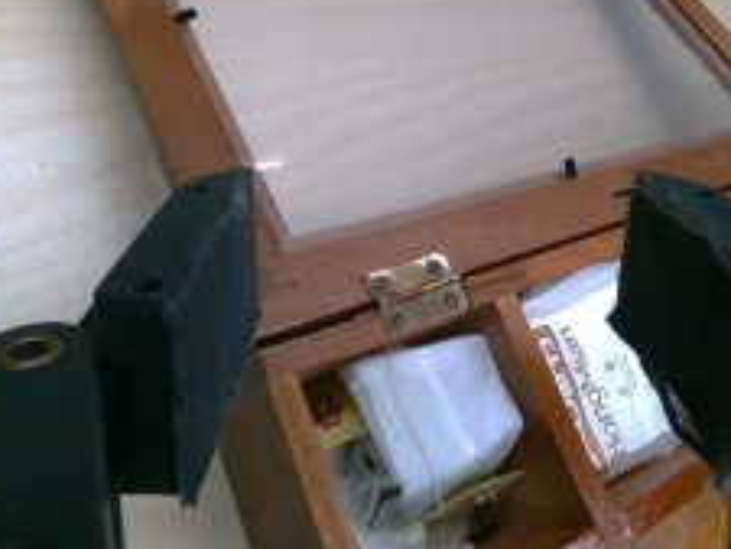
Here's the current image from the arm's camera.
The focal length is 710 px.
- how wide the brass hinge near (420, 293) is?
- 1.4 cm.
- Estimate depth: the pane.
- 28.5 cm.
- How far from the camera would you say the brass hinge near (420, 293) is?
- 16.8 cm.
